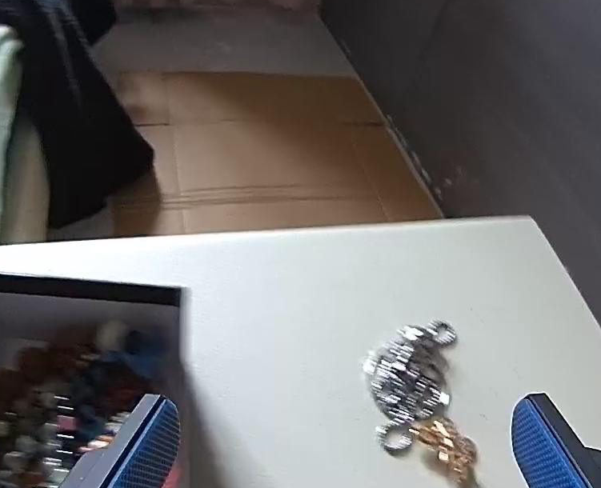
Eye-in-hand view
Of the pair point <34, 358> and point <306, 236>, the one farther out is point <306, 236>.
From where the picture was taken, point <192, 34> is about 1370 millimetres away.
From the viewpoint of this photo, point <288, 371> is 264 millimetres away.
